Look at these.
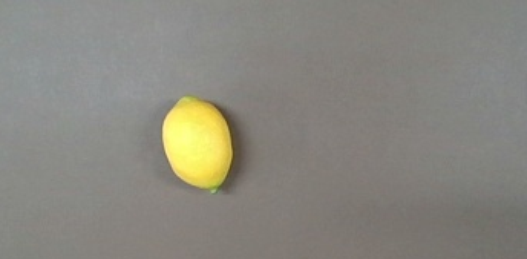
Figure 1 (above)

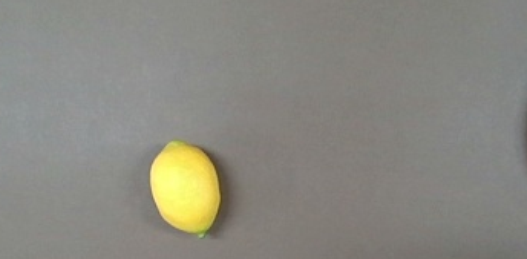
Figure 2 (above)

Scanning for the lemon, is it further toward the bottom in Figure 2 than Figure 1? yes
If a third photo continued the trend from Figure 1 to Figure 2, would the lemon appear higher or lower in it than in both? lower
